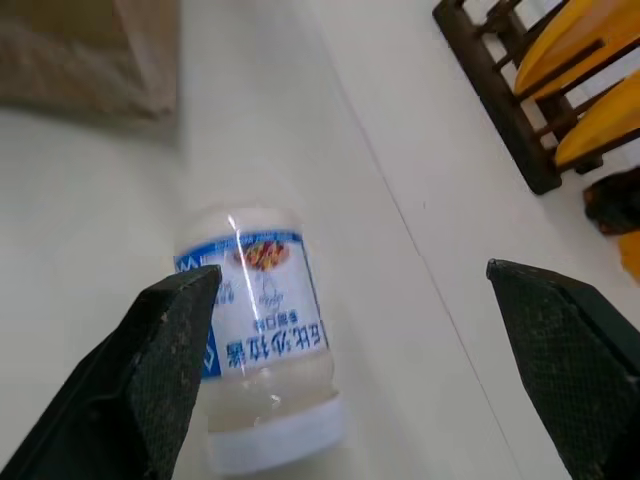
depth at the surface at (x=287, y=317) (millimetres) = 147
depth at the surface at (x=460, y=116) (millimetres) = 352
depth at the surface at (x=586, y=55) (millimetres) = 312
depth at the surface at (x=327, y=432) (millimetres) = 141
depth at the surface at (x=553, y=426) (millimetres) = 76
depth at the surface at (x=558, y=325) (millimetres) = 74
